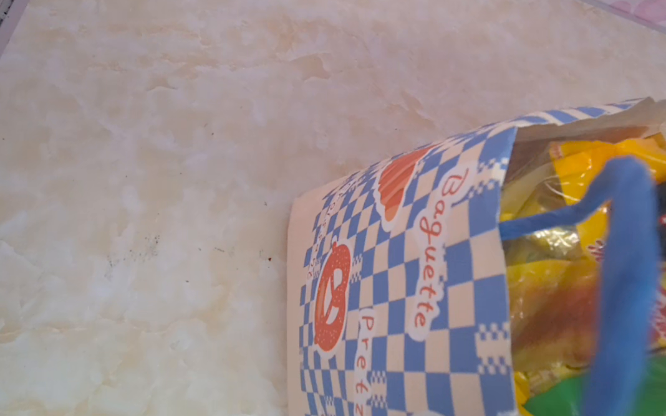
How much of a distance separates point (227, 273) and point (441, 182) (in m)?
0.247

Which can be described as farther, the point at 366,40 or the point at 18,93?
the point at 366,40

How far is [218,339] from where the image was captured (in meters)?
0.350

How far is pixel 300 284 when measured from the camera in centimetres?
32.3

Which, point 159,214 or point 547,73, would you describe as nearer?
point 159,214

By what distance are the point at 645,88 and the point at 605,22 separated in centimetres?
10.0

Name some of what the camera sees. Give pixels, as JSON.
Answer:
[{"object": "blue cord handle", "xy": [623, 296]}]

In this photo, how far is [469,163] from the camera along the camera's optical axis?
6.27 inches

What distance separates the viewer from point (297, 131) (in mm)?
419

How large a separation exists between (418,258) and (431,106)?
1.057 feet

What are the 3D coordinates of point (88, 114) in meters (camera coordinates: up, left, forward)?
(0.078, 0.216, 0.384)

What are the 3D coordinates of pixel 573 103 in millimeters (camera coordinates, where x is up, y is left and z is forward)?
(121, -297, 503)

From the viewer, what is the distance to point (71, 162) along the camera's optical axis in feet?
1.212

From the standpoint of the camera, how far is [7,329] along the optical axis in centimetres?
32.5

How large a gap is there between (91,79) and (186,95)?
8.3cm

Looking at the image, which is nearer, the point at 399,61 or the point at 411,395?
the point at 411,395

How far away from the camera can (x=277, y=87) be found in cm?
42.9

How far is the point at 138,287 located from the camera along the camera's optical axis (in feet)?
1.150
